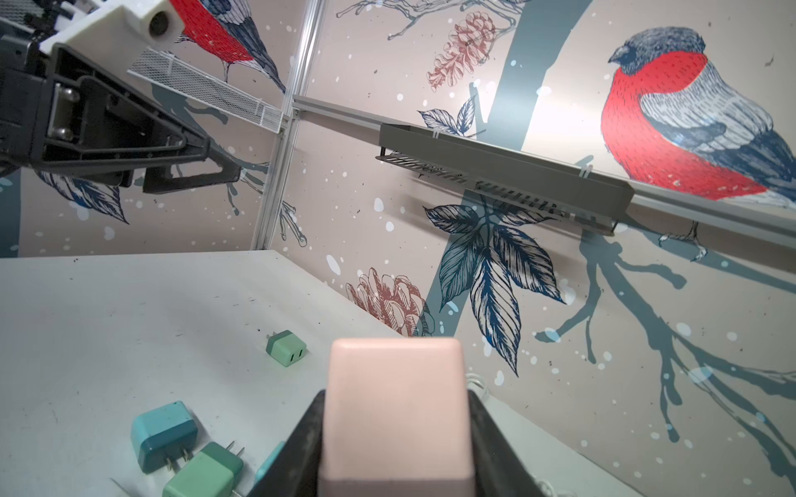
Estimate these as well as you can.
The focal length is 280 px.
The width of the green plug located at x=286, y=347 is 56 millimetres.
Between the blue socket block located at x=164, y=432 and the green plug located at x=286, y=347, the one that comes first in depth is the blue socket block.
